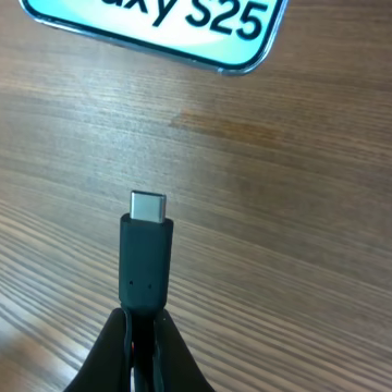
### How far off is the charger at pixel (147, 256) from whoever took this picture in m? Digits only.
0.089

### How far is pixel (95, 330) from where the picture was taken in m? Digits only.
0.312

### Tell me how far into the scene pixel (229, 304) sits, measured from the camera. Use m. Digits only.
0.285

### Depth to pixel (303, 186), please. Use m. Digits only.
0.281

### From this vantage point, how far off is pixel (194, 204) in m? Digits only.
0.301

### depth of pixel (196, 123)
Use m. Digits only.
0.309

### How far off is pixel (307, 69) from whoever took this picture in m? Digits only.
0.290

